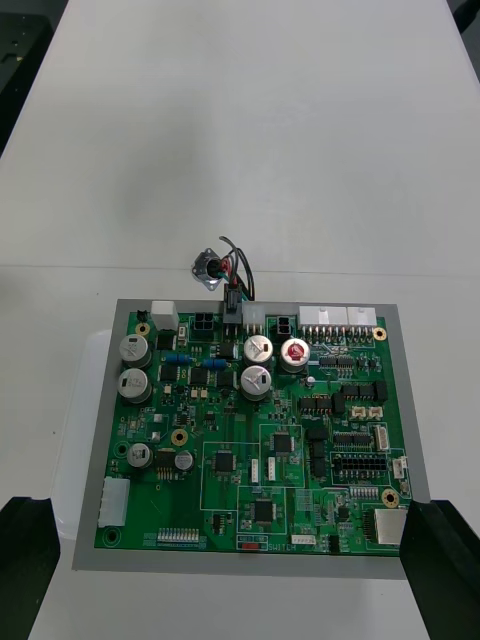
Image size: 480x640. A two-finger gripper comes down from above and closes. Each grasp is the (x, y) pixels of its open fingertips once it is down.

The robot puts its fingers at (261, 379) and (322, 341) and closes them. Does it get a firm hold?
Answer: No

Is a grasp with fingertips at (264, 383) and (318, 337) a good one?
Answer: No

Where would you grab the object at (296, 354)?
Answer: [[288, 396], [296, 326]]

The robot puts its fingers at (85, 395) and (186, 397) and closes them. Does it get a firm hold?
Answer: Yes

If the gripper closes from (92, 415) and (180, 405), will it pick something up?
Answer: No

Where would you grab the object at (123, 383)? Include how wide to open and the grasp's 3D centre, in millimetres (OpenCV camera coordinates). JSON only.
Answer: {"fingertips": [[85, 394], [187, 382]], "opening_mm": 63, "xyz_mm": [-60, 42, 242]}

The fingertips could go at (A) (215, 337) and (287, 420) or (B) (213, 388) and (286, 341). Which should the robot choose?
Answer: A

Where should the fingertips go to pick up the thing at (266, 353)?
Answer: [[247, 422], [256, 324]]

